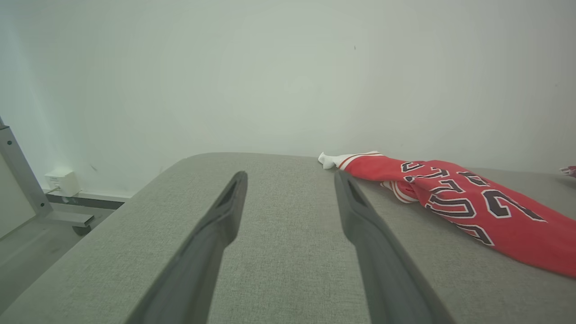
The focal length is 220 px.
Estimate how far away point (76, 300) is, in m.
0.202
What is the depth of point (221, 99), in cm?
61.9
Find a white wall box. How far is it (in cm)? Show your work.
Pixel: (60, 182)
Endpoints: (57, 169), (70, 196)
Size in the image = √((70 - 57)² + (196 - 169)²) = 30 px
Real size ≈ 10.7 cm
Depth = focal length · real size / size in the image = 220 · 10.7 / 30 = 78.5 cm
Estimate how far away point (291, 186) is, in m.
0.369
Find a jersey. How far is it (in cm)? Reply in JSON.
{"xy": [517, 229], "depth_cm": 24.4}
